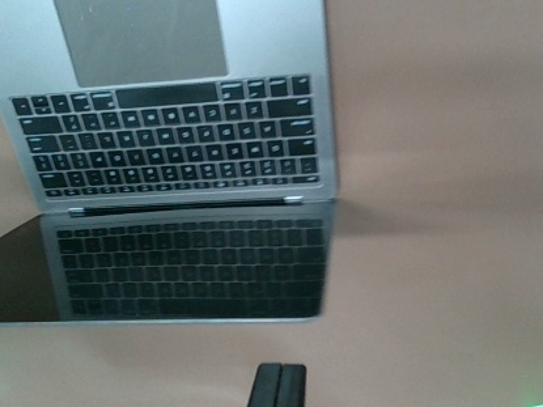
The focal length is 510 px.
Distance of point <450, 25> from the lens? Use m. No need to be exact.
0.40
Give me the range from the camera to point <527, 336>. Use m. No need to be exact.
0.53
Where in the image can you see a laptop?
<170, 130>
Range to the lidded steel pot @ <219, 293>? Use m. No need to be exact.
Not found
